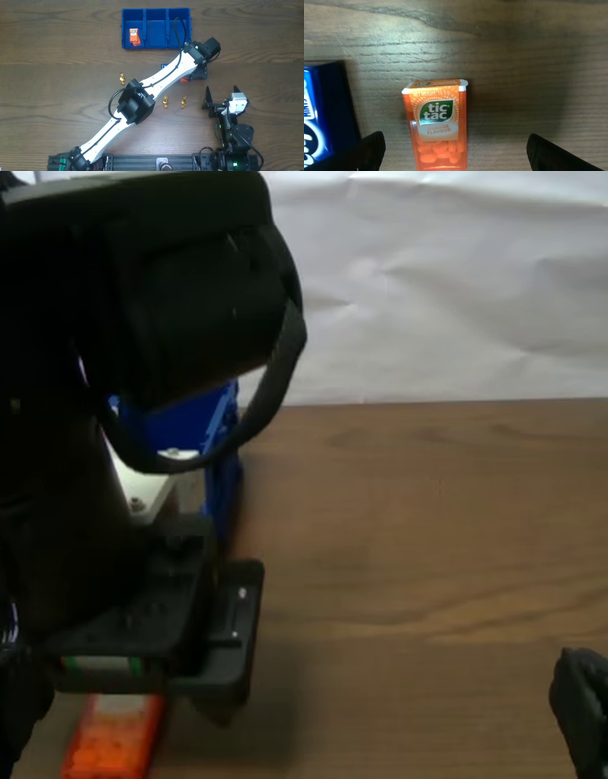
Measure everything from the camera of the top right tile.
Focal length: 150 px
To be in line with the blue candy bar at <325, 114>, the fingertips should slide 7.8 centimetres to the left.
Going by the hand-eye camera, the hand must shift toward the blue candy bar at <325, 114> up.
